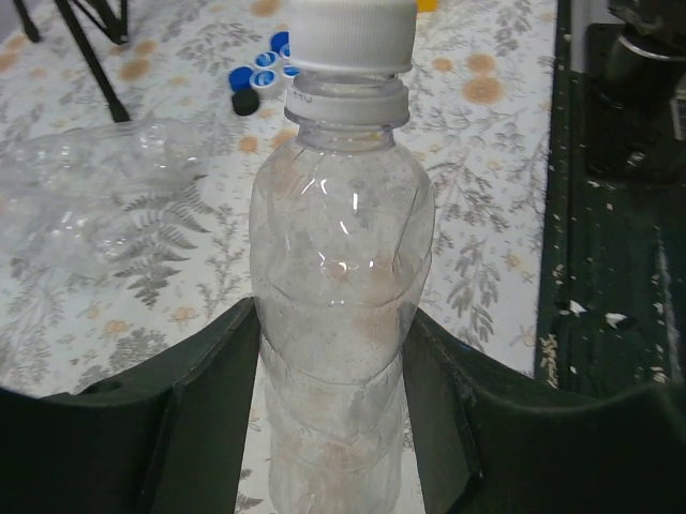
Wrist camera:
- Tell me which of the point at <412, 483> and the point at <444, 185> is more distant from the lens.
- The point at <444, 185>.
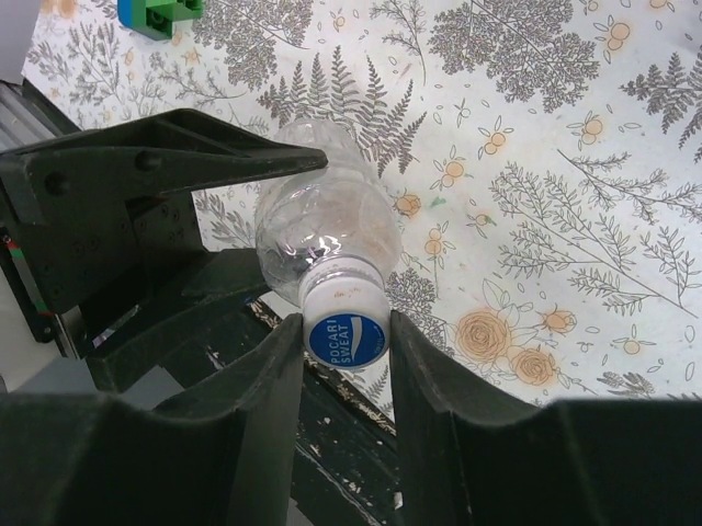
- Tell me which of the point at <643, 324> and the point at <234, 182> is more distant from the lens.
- The point at <643, 324>.
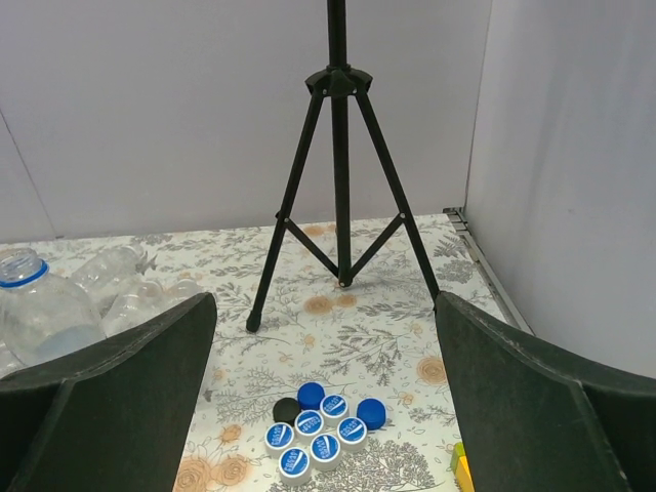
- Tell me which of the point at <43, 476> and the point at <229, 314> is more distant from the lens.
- The point at <229, 314>.
